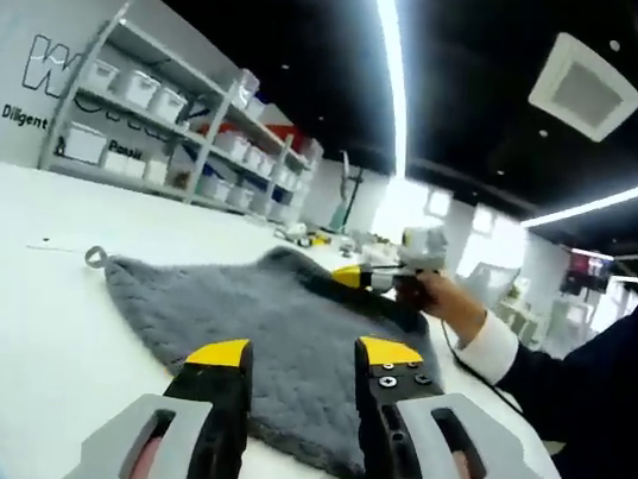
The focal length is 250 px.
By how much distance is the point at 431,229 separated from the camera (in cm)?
36.7

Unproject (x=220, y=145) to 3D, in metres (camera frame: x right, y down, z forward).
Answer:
(-1.187, -1.140, 2.750)

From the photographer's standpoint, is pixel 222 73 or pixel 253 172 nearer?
pixel 222 73

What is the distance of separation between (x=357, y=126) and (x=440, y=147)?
5.175 ft

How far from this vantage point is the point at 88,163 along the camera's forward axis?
1.33m

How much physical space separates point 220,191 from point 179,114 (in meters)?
1.09

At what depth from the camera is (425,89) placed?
2.60 m

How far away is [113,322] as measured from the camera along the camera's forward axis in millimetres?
137

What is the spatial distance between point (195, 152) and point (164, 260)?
305.5cm

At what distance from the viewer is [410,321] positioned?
369 mm

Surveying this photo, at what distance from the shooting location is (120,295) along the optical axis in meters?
0.16

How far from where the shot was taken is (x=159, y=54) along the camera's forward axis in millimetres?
1353

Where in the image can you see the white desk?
(10,302)

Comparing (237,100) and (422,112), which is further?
(422,112)

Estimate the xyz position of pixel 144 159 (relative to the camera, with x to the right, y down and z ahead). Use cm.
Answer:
(-187.2, -85.0, 214.7)

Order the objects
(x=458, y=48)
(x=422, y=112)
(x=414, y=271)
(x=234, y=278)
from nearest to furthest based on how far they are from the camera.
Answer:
1. (x=234, y=278)
2. (x=414, y=271)
3. (x=458, y=48)
4. (x=422, y=112)

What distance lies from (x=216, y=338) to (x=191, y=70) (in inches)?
94.48

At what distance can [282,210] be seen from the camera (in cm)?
459.2
